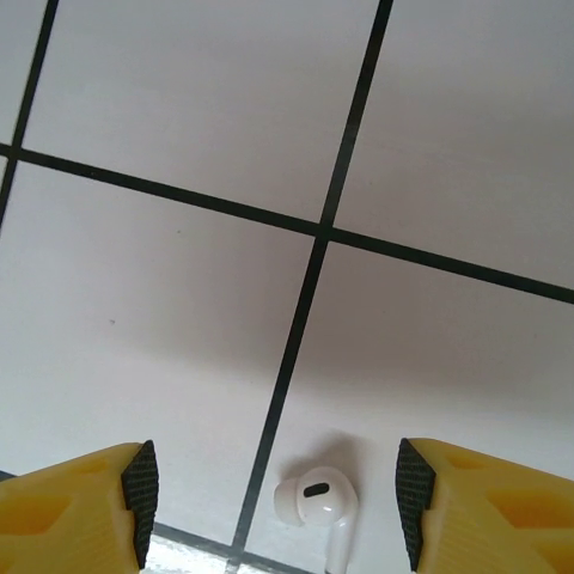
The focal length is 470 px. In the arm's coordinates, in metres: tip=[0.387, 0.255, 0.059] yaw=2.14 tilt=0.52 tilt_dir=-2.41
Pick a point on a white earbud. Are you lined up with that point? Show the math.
White earbud: at (313, 498)
Where the gripper would land: (289, 415)
Offset right in the picture ~ 0.007 m
Offset up in the picture ~ -0.021 m
Picture right, in the arm's axes = (cos(yaw), sin(yaw)) = (cos(2.14), sin(2.14)) = (-0.539, 0.842)
Picture up, in the arm's axes = (-sin(yaw), cos(yaw)) = (-0.842, -0.539)
Move = offset right * picture right + offset up * picture up = 0.007 * (-0.539, 0.842) + (-0.021) * (-0.842, -0.539) = (0.014, 0.017) m
Goal = tip + move = (0.387, 0.255) + (0.014, 0.017) = (0.401, 0.272) m
Distance to move = sqrt(0.014**2 + 0.017**2) = 0.022 m
Lined up (within 0.02 m)? 0.022 >= 0.02, so no
